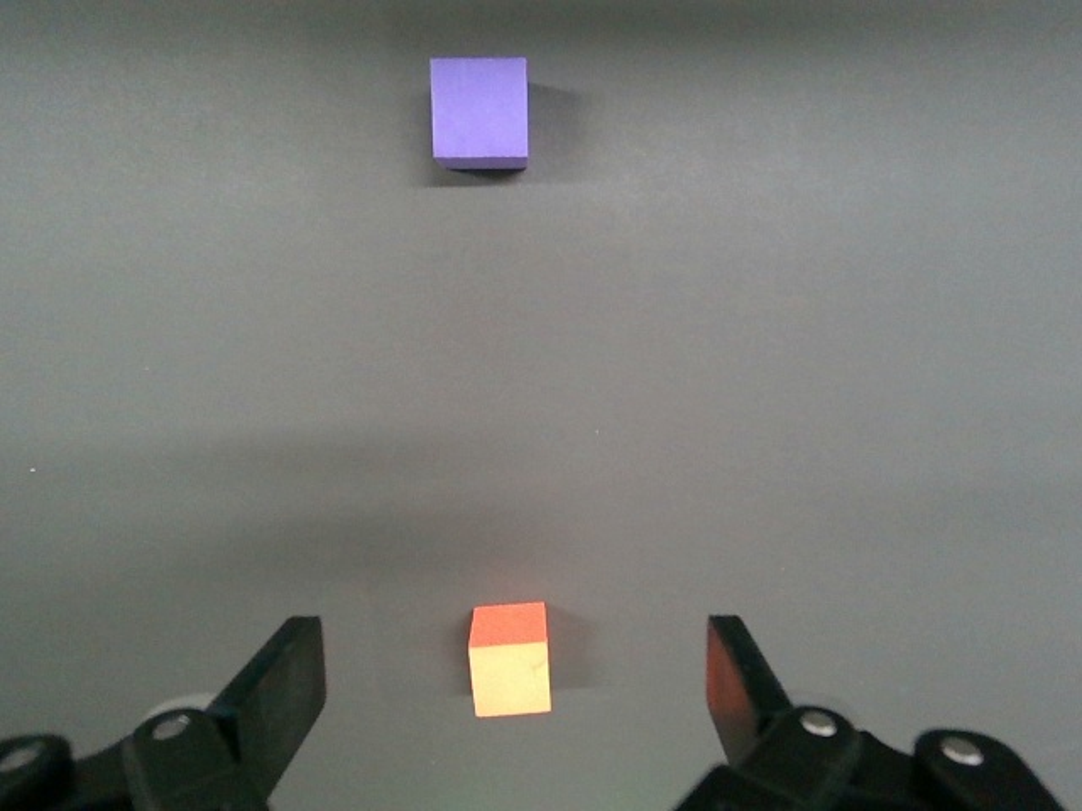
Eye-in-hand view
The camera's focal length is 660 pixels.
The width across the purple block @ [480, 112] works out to 6 centimeters.
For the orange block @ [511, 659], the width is 6 centimeters.
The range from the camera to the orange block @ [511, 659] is 51 centimeters.
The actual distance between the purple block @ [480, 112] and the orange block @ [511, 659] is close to 40 centimeters.
